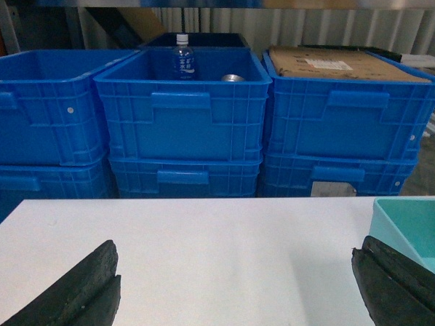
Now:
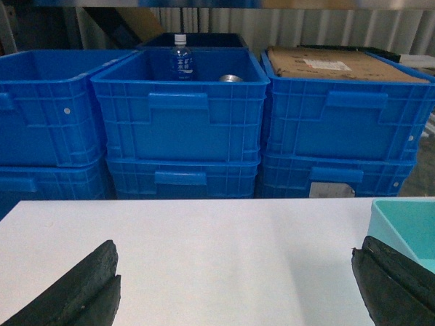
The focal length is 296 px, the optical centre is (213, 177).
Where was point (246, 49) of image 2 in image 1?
[247, 49]
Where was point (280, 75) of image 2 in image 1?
[282, 74]
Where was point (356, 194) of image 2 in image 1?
[357, 193]
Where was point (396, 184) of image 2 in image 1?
[397, 183]
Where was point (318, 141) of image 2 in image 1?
[319, 141]
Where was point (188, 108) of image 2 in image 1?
[190, 108]
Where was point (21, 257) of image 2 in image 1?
[25, 255]
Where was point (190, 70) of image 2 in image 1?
[192, 69]
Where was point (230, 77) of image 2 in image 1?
[232, 77]
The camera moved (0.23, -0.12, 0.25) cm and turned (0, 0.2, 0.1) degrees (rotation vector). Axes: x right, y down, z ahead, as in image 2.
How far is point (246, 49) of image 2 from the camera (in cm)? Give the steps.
Match in image 1: (247, 49)
Lens distortion: small
Corrected for the turn = (247, 49) rotated by (0, -0.2, -0.1) degrees = (246, 49)
Parallax in x = 246 - 246 = 0 px, too small to triangulate
Depth: about 86.7 cm
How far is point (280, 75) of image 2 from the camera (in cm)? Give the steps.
Match in image 1: (282, 74)
Lens distortion: small
Corrected for the turn = (282, 74) rotated by (0, -0.2, -0.1) degrees = (281, 74)
Parallax in x = 281 - 280 = 1 px, too small to triangulate
Depth: about 56.6 cm
